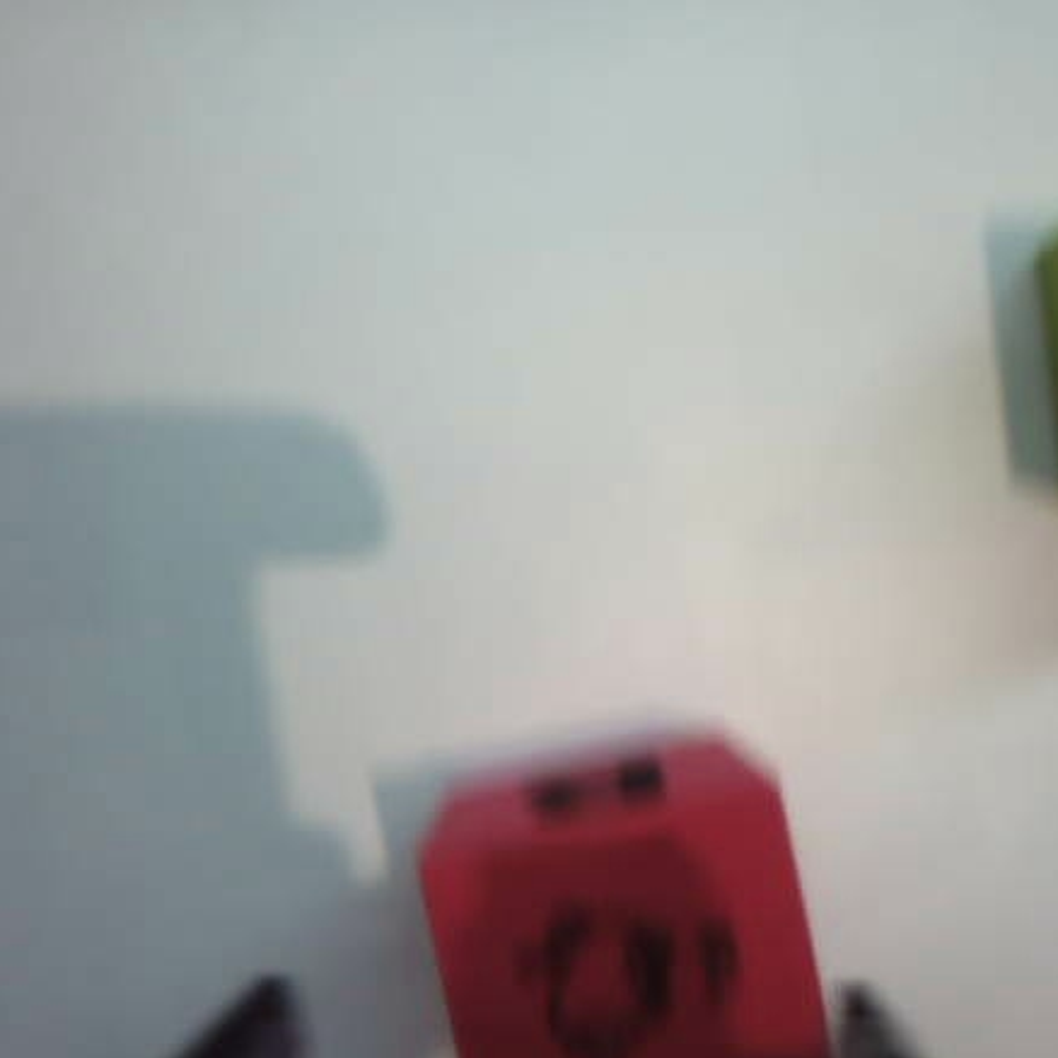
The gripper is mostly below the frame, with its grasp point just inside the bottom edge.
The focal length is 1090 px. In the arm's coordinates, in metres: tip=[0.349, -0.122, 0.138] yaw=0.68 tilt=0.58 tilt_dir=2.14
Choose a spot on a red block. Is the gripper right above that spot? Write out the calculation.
Red block: at (617, 919)
Where the gripper would land: (567, 894)
Error right in the image ≈ 0.007 m
Error up in the image ≈ -0.003 m
Image right, in the arm's axes = (cos(yaw), sin(yaw)) = (cos(0.68), sin(0.68)) = (0.778, 0.629)
Image up, in the arm's axes = (-sin(yaw), cos(yaw)) = (-0.629, 0.778)
Move = error right * image right + error up * image up = 0.007 * (0.778, 0.629) + (-0.003) * (-0.629, 0.778) = (0.007, 0.002) m
New position = tip + move = (0.349, -0.122) + (0.007, 0.002) = (0.356, -0.120) m
Distance to move = sqrt(0.007^2 + 0.002^2) = 0.007 m
Lined up (within 0.02 m)? 0.007 < 0.02, so yes
